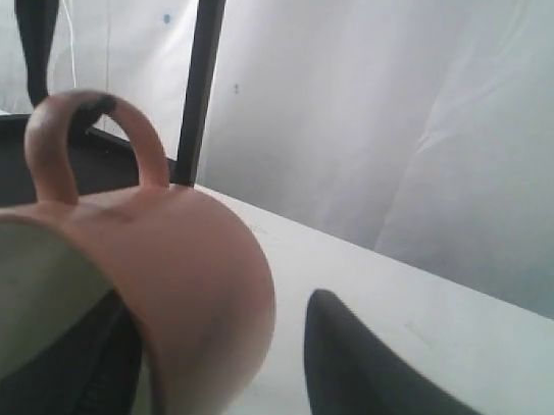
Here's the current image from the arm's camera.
(1) 1 cm forward along the gripper axis — would that still leave it short of the hook at (97, 102)?
Solution: Yes.
(2) Determine whether the hook at (97, 102) is positioned to the right of the gripper in the frame.
Solution: No.
